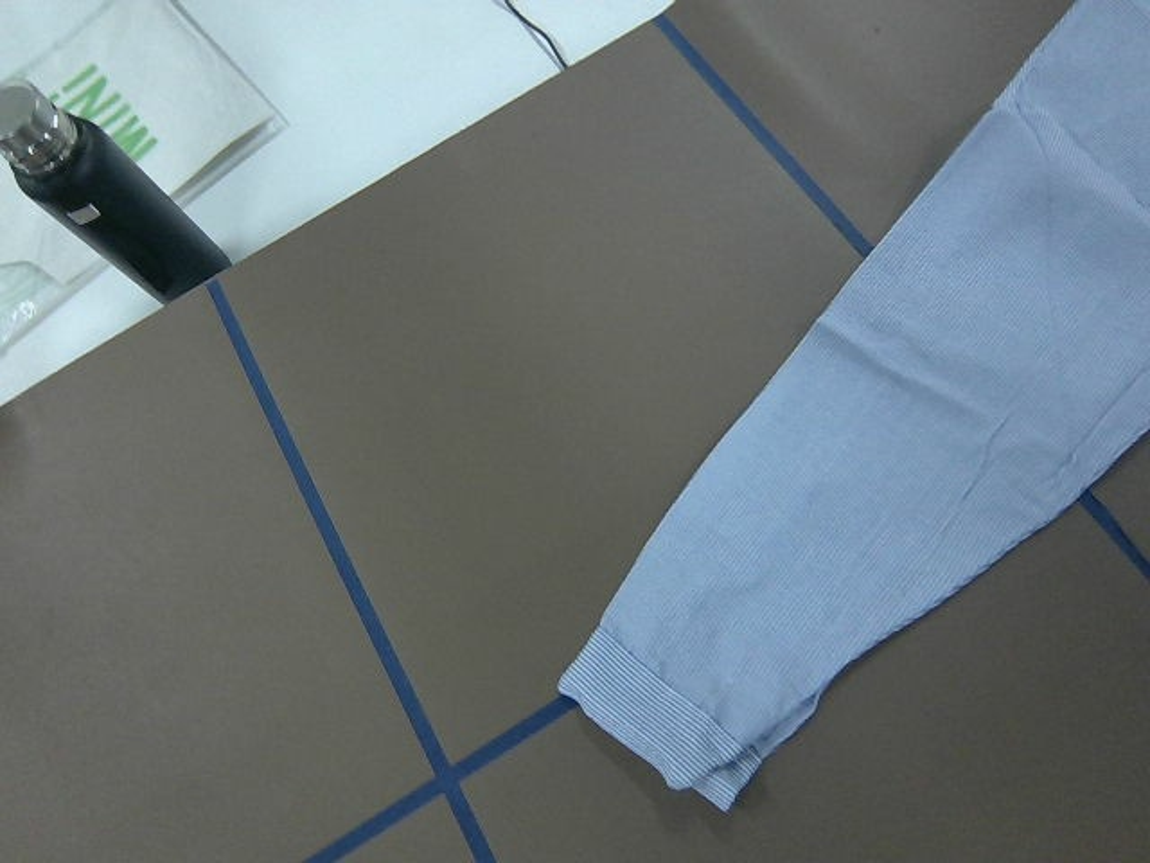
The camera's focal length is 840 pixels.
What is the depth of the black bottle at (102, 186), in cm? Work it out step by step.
Physical size: about 6.4 cm
Opposite edges: (65, 224), (130, 160)
Apparent size = sqrt((130 - 65)^2 + (224 - 160)^2) = 91 px
Distance from the camera = focal length * physical size / apparent size = 840 * 6.4 / 91 = 59.1 cm
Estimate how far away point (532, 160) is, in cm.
64.6
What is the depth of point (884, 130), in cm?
59.8
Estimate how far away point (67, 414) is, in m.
0.635
